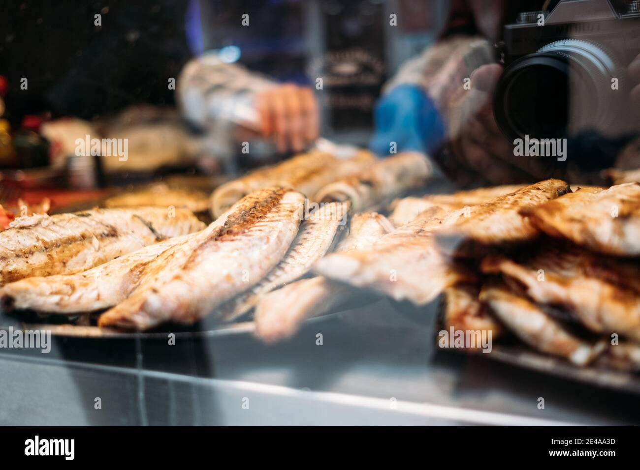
Which is farther out, the grilled fish fillet @ x=215, y=263 or the blue glove @ x=406, y=121?
A. the blue glove
B. the grilled fish fillet
A.
What's the camera's distance to the surface at x=615, y=292?
A. 32 in
B. 22 in
B.
Which is at a greater distance from the camera, the surface at x=567, y=389 or the surface at x=16, y=383?
A. the surface at x=567, y=389
B. the surface at x=16, y=383
B.
distance from camera to the surface at x=638, y=356?
A. 11 in
B. 22 in
B.
